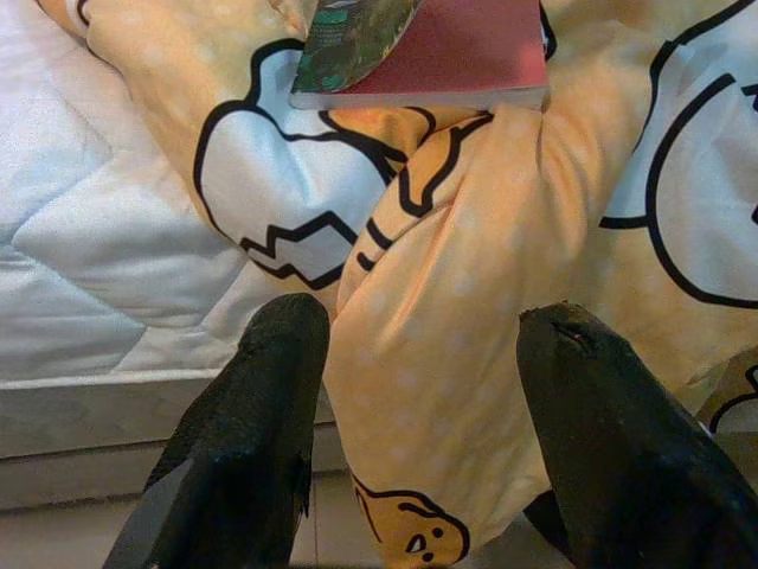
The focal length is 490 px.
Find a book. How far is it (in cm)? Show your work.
Position in the image: (451, 52)
Edges: (302, 54), (544, 54)
Size in the image = 544 − 302 = 242 px
True size ≈ 13.5 cm
Depth = focal length × true size / size in the image = 490 × 13.5 / 242 = 27.3 cm
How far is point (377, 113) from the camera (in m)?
0.249
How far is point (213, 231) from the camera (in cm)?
27.4
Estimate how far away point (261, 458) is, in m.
0.061
